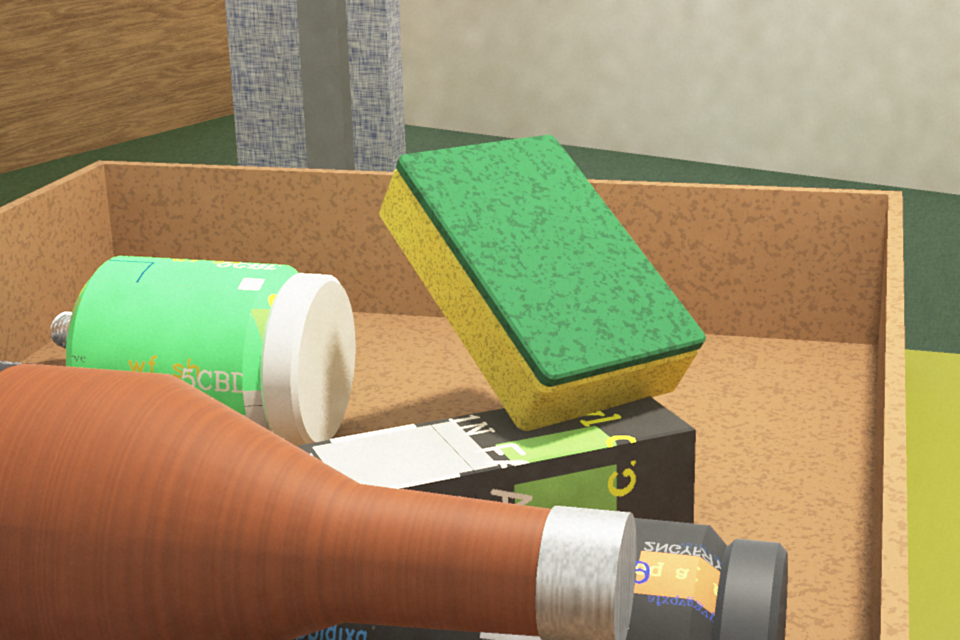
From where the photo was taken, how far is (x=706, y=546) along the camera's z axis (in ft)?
1.217

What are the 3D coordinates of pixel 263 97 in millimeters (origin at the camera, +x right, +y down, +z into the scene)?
(-536, -551, 3689)

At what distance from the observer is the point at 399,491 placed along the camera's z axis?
0.340 meters

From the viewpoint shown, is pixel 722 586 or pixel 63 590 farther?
pixel 722 586

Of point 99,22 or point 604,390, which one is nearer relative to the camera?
point 604,390

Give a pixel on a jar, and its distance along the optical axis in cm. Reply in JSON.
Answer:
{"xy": [225, 336], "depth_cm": 55.7}

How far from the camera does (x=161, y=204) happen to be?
762 mm

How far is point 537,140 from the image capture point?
580 mm

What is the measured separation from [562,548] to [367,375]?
359mm

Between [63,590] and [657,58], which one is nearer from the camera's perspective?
[63,590]

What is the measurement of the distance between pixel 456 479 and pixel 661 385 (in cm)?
9.6

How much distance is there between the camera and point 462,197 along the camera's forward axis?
0.542 m

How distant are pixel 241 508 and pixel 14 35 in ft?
14.085

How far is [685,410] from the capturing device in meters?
0.624

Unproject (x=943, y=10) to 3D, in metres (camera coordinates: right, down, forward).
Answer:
(1.169, -0.781, 3.761)

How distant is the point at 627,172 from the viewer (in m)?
4.190

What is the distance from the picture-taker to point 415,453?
0.500 meters

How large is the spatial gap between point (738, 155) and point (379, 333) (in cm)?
360.4
